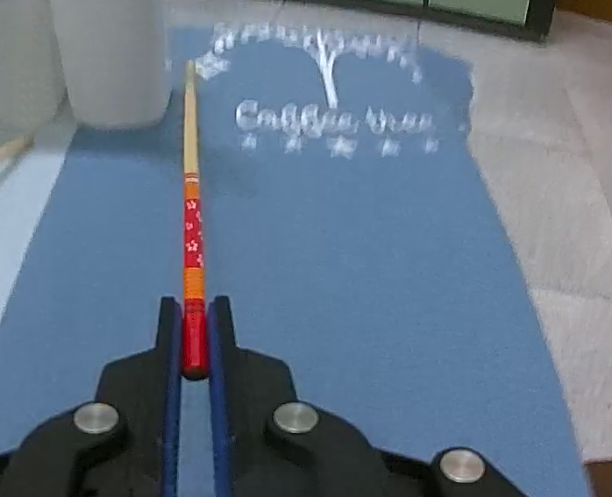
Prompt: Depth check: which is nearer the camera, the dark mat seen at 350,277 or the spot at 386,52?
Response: Going with the dark mat seen at 350,277.

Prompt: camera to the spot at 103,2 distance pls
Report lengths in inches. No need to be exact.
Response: Its depth is about 10 inches.

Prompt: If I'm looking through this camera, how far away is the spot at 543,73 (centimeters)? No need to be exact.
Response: Looks like 159 centimeters.

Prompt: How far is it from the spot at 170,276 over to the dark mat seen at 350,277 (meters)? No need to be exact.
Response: Best guess: 0.08 meters.

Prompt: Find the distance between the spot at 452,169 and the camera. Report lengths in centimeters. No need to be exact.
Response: Around 32 centimeters.

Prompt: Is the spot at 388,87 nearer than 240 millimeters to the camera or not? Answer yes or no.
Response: no

